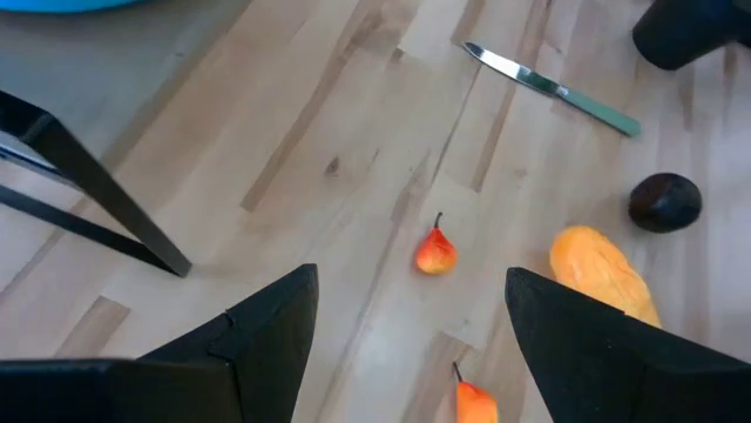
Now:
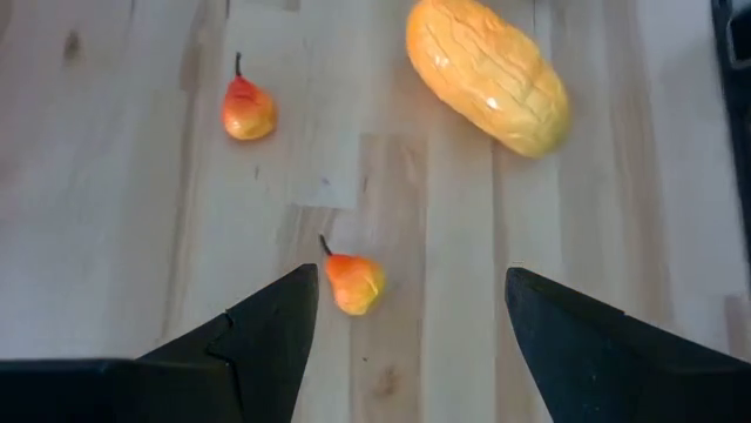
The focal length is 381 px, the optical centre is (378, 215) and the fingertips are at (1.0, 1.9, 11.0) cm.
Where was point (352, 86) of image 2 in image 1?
[501, 258]
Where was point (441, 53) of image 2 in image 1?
[581, 269]
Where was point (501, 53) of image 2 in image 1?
[625, 287]
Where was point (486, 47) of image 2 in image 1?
[615, 279]
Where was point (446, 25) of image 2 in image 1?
[592, 254]
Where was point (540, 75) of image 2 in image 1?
[647, 311]
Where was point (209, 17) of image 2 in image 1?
[420, 178]
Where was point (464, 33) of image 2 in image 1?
[603, 265]
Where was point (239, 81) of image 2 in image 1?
[437, 232]
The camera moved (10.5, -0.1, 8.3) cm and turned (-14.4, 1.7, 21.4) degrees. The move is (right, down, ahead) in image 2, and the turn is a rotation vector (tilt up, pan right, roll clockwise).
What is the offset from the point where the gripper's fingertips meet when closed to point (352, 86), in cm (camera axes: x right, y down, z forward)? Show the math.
Same point in image 1: (501, 258)
Lens distortion: small
Without the rotation = (501, 258) rotated by (14.4, -1.7, -21.4) degrees = (480, 118)
Shift in x = 480 - 352 = 128 px
Pixels from centre = 480 - 378 = 102 px
Depth = (focal length × move right - pixels from centre × move ahead) / shift = (381 × 10.5 - 102 × 8.3) / 128 = (4000.5 - 846.6) / 128 = 3153.9 / 128 = 24.6 cm
Right of the camera = (x - centre x) × depth / focal length = (352 - 378) × 24.6 / 381 = -1.7 cm
Down from the camera = (y - centre y) × depth / focal length = (86 - 215) × 24.6 / 381 = -8.3 cm
Offset = (right, down, depth) - fingertips = (-1.7, -8.3, 24.6) - (1.0, 1.9, 11.0) = (-2.7, -10.2, 13.6) cm
Would closing now pinch that exact spot? no
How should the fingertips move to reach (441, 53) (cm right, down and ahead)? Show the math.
Same point in image 1: (581, 269)
Lens distortion: small
Without the rotation = (581, 269) rotated by (14.4, -1.7, -21.4) degrees = (559, 98)
Shift in x = 559 - 441 = 118 px
Pixels from centre = 559 - 378 = 181 px
Depth = (focal length × move right - pixels from centre × move ahead) / shift = (381 × 10.5 - 181 × 8.3) / 118 = (4000.5 - 1502.3) / 118 = 2498.2 / 118 = 21.2 cm
Right of the camera = (x - centre x) × depth / focal length = (441 - 378) × 21.2 / 381 = 3.5 cm
Down from the camera = (y - centre y) × depth / focal length = (53 - 215) × 21.2 / 381 = -9.0 cm
Offset = (right, down, depth) - fingertips = (3.5, -9.0, 21.2) - (1.0, 1.9, 11.0) = (2.5, -10.9, 10.2) cm
Would closing now pinch that exact spot? no
